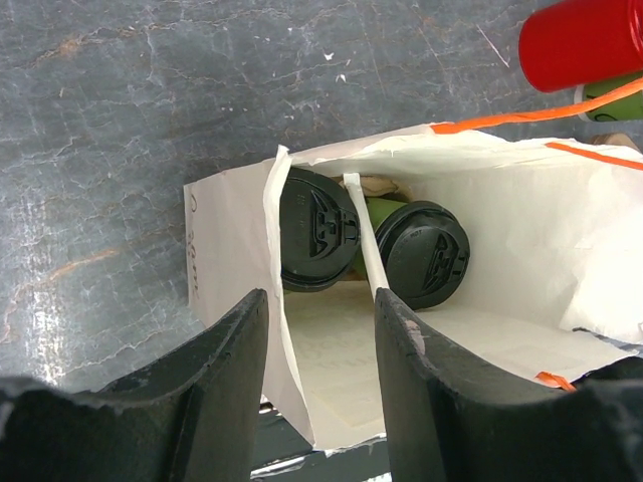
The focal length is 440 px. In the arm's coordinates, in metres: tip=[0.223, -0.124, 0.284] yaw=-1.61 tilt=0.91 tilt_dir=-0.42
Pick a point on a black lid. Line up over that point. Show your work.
Black lid: at (319, 225)
Spot straight below the gripper: (192, 247)
Offset right in the picture ~ 0.065 m
Offset up in the picture ~ 0.022 m
Picture right, in the arm's axes = (cos(yaw), sin(yaw)) = (cos(-1.61), sin(-1.61)) = (-0.039, -0.999)
Picture up, in the arm's axes = (-sin(yaw), cos(yaw)) = (0.999, -0.039)
Move = offset right * picture right + offset up * picture up = 0.065 * (-0.039, -0.999) + 0.022 * (0.999, -0.039) = (0.019, -0.066) m
Target = tip + move = (0.223, -0.124) + (0.019, -0.066) = (0.242, -0.190) m
Distance to move = sqrt(0.019**2 + (-0.066)**2) = 0.069 m
Lined up already (within 0.02 m)? 0.069 >= 0.02, so no
